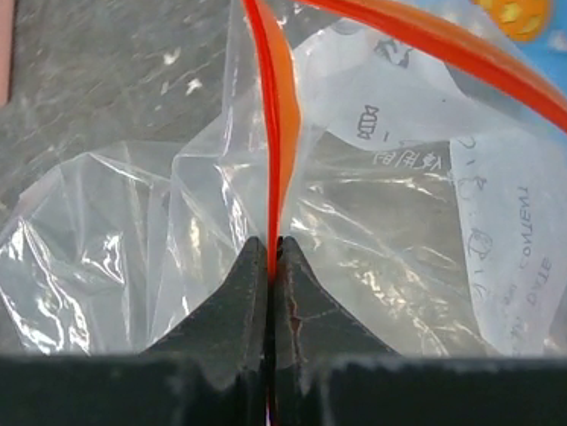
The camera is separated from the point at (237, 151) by 33.2 cm.
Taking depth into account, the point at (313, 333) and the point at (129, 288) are 32.7 cm apart.
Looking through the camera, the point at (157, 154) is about 36.4 cm away.
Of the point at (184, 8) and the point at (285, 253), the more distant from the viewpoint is the point at (184, 8).
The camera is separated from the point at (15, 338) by 47.3 cm.
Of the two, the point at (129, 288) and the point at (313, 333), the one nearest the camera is the point at (313, 333).
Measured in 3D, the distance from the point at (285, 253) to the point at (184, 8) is 25.1 cm.
